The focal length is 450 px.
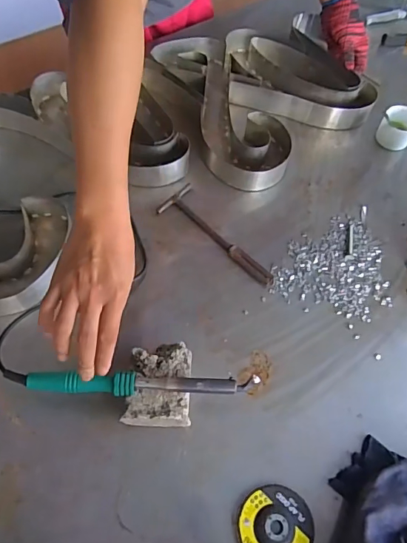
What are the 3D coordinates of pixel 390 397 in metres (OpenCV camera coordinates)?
(0.266, 0.179, 0.637)

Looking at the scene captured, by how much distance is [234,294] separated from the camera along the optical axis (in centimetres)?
69.0

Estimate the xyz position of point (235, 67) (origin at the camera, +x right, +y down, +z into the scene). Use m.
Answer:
(0.065, -0.409, 0.886)

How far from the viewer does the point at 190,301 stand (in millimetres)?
681

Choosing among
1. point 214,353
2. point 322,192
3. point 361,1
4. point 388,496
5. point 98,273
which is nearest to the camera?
point 98,273

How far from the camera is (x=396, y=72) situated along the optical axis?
0.99 metres

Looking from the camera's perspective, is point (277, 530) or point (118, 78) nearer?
point (118, 78)

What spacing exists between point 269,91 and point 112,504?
76.7 cm

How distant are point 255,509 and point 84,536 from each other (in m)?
0.21

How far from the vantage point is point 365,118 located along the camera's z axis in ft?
2.90

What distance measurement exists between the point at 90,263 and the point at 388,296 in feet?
1.57

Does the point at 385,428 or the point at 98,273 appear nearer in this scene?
the point at 98,273

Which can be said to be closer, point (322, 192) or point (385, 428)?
point (385, 428)

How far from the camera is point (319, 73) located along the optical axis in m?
0.89

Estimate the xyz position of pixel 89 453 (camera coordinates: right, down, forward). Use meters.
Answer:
(-0.146, 0.233, 0.577)

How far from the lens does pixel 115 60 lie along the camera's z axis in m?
0.48

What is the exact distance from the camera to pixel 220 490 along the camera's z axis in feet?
1.85

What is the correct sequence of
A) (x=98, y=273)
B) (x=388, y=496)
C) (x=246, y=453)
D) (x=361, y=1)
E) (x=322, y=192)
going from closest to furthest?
(x=98, y=273) → (x=388, y=496) → (x=246, y=453) → (x=322, y=192) → (x=361, y=1)

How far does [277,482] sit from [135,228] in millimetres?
425

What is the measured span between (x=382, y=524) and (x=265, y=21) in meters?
0.98

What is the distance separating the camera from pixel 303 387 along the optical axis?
0.64 m

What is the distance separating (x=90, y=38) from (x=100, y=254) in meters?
0.23

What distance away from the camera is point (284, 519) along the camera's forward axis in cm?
54.8
